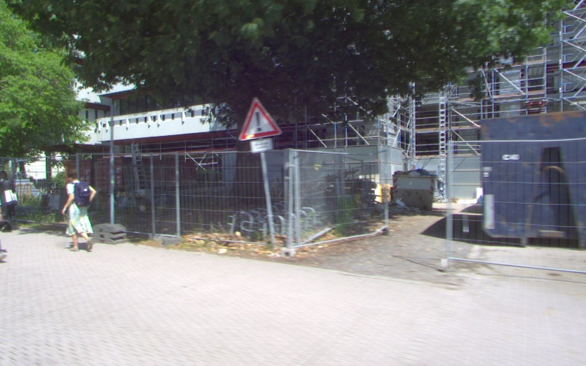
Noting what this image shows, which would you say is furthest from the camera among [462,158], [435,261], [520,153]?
[462,158]

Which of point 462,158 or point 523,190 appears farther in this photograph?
point 462,158

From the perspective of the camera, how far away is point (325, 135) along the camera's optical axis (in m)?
29.6

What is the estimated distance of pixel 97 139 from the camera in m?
41.5

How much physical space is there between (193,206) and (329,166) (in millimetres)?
10425

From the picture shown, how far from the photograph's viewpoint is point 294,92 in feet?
47.0

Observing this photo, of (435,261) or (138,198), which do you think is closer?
(435,261)

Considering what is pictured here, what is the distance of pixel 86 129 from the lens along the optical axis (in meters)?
39.6

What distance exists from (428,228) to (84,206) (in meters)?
8.71

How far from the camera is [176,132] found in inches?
1434

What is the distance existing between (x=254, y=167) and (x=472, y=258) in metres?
10.7

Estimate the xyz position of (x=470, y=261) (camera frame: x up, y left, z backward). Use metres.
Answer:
(-1.18, -2.75, -6.61)

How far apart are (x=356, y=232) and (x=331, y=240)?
52.2 inches

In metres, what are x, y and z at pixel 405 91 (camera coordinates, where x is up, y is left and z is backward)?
(3.92, -5.00, -18.87)

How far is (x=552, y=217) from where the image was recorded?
8.75 metres

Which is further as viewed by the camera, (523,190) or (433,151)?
(433,151)

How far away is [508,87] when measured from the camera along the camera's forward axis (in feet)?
103

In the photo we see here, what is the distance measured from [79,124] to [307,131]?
24.0 m

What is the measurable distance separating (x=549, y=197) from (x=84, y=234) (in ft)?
31.0

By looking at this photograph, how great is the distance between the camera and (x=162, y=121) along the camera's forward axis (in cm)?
3716

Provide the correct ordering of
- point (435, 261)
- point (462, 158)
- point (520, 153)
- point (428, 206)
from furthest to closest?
point (462, 158) > point (428, 206) > point (520, 153) > point (435, 261)

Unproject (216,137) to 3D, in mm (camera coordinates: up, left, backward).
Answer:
(4353, 7596, -40557)

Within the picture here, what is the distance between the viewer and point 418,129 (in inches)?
1511
